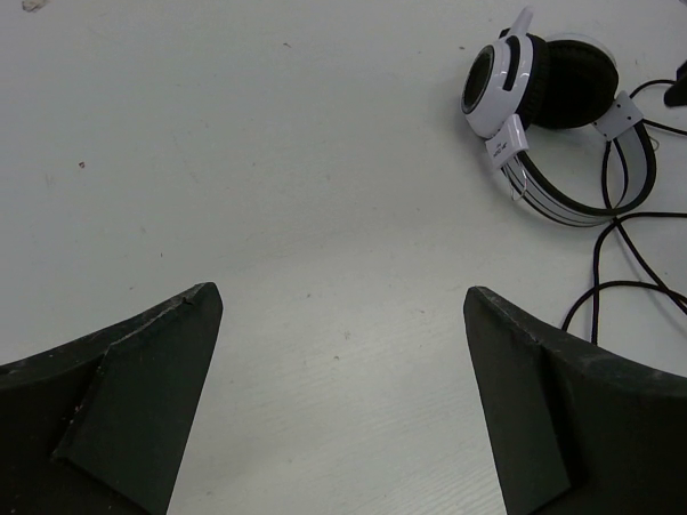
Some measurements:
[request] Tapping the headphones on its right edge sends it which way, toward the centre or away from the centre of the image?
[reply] Toward the centre.
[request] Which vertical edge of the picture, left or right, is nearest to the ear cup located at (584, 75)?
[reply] Right.
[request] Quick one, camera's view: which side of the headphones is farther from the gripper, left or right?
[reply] Right.
